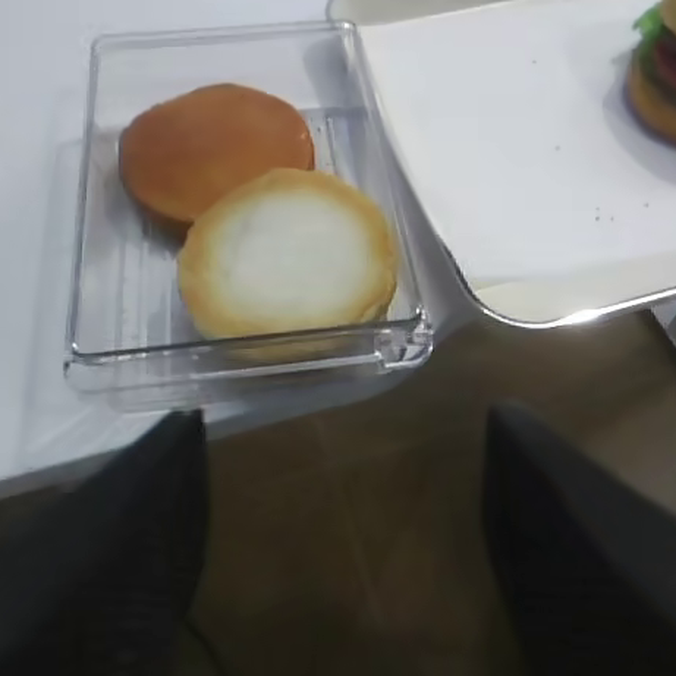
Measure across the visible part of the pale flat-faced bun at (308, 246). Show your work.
Real size ~ 9.2 cm
Opposite edges: (178, 261), (392, 238)
Size in the image = sqrt((392 - 178)**2 + (261 - 238)**2) = 215 px
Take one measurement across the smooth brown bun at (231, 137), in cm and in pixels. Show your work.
Real size ~ 9.4 cm
Opposite edges: (127, 185), (295, 109)
Size in the image = sqrt((295 - 127)**2 + (185 - 109)**2) = 184 px
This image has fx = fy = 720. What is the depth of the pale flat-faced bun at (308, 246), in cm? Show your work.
Depth = focal length * real size / size in the image = 720 * 9.2 / 215 = 30.8 cm
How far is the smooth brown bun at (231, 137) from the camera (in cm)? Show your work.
Depth = focal length * real size / size in the image = 720 * 9.4 / 184 = 36.8 cm
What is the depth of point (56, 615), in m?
0.061
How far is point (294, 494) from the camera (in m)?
1.139
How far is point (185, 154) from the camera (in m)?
0.352
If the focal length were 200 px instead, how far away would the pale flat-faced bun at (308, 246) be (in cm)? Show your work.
Depth = focal length * real size / size in the image = 200 * 9.2 / 215 = 8.6 cm
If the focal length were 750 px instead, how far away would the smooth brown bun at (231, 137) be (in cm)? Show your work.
Depth = focal length * real size / size in the image = 750 * 9.4 / 184 = 38.3 cm
